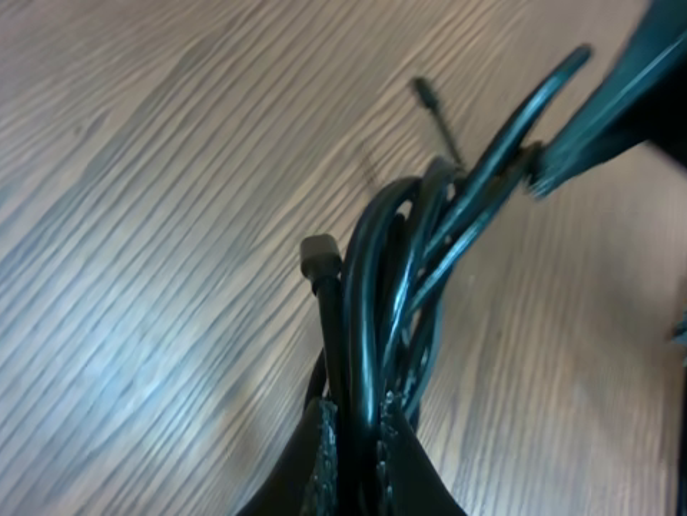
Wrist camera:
Query: Give me the range from the camera to the spot at 202,30. (in m) Number only.
Result: 0.339
Query: Give me the direct distance from the spot at 123,373 to the spot at 484,72. (in m) Number only.
Result: 0.408
Query: What's nearer the camera in this picture, the spot at 656,306 or the spot at 70,187?
Result: spot at 70,187
Query: How much distance lies between the spot at 70,187 and the spot at 656,306, point to point in m? Number only.
Result: 0.477
Query: Please report the distance between the lens and the spot at 484,72. (in m) Number only.
Result: 0.452
Query: If you measured from the camera, would the spot at 395,35 or the spot at 123,373 be closer?
Result: spot at 123,373
